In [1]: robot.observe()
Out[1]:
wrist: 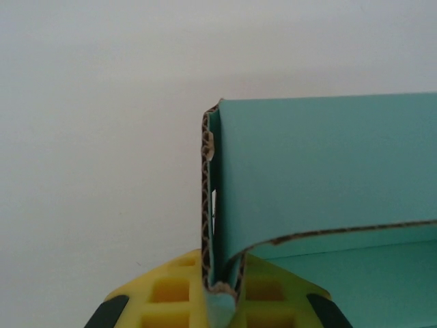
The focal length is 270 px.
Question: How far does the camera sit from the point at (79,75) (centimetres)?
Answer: 27.0 cm

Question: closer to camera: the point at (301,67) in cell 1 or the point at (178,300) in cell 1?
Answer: the point at (178,300) in cell 1

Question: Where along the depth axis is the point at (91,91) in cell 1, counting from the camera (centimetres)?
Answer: 26.4 cm

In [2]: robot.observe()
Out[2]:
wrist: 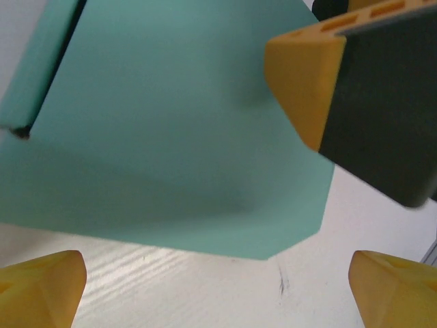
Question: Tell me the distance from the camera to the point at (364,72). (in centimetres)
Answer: 5.6 cm

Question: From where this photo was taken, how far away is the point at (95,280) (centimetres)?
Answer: 11.7 cm

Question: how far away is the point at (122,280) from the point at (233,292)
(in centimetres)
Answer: 7.9 cm

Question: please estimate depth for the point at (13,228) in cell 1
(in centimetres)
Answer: 21.5 cm

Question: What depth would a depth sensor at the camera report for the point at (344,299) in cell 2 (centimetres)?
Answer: 27.6 cm

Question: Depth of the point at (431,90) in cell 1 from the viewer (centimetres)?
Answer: 27.2 cm

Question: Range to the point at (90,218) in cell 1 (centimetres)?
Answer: 21.9 cm

